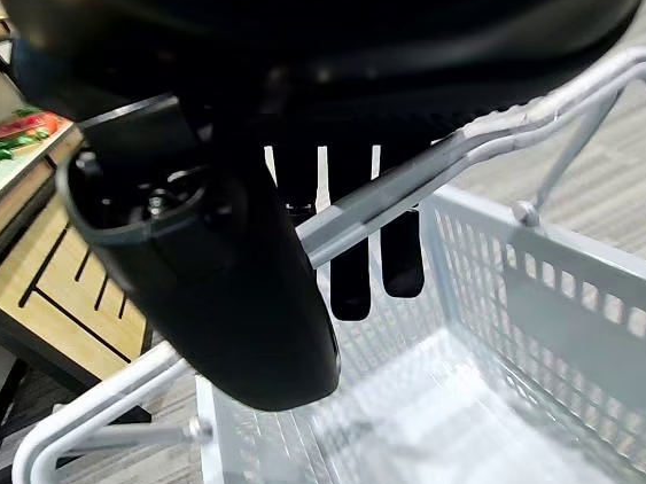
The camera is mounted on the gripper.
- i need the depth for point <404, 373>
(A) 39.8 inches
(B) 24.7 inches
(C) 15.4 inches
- C
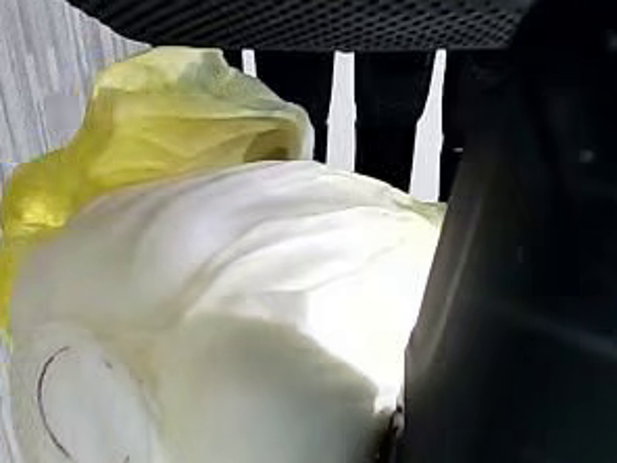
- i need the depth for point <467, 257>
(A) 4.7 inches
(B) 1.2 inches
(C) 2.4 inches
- C
